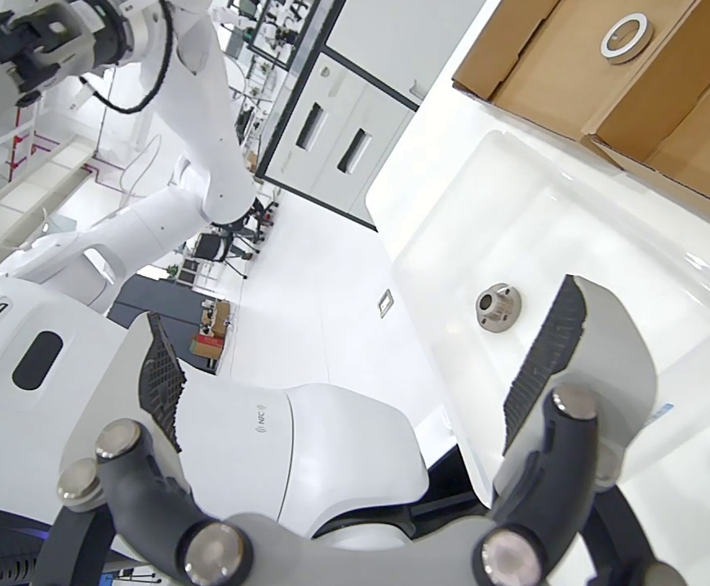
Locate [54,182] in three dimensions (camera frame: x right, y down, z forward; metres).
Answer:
(-4.292, -1.571, 5.517)

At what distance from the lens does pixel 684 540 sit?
23.1cm

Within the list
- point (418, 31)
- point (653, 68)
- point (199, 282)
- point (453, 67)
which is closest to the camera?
point (653, 68)

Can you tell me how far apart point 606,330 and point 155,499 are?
0.093 m

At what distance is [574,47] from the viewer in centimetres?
45.8

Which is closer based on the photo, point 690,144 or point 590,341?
point 590,341

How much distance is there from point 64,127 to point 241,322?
406.4 cm

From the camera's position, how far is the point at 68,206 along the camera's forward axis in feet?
18.522

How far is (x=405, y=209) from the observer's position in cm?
75.9

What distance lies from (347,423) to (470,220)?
0.291 metres

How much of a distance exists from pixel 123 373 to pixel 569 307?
10.9 centimetres

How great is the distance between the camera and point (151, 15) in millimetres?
344

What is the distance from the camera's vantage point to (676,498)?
243 millimetres

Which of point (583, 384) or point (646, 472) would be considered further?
point (646, 472)

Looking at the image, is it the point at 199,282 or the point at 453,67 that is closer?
the point at 453,67

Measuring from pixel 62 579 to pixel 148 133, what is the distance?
678.9 cm

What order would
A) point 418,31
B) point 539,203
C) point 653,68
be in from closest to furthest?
point 653,68 < point 539,203 < point 418,31

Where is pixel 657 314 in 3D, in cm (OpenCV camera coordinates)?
(23.4, 1.7, 29.0)

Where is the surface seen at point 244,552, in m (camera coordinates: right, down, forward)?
(-0.016, 0.036, 0.055)

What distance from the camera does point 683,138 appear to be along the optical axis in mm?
309

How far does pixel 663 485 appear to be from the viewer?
0.251 meters

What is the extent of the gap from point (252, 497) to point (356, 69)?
921 millimetres

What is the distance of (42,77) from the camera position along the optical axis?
0.893 feet
